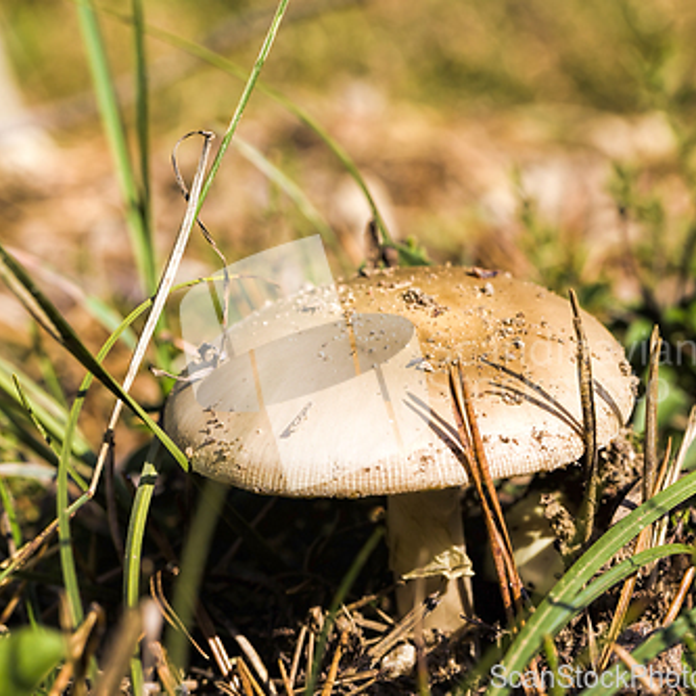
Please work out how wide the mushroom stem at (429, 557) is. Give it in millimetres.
I'd put it at 13 millimetres.
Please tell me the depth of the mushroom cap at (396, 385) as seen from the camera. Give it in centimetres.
Estimated at 12.4 centimetres.
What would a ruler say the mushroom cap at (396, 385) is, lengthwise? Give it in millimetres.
About 68 millimetres.
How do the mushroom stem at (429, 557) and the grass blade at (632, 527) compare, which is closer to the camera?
That would be the grass blade.
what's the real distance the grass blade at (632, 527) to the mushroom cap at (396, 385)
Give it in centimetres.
Roughly 4.0 centimetres in a straight line.
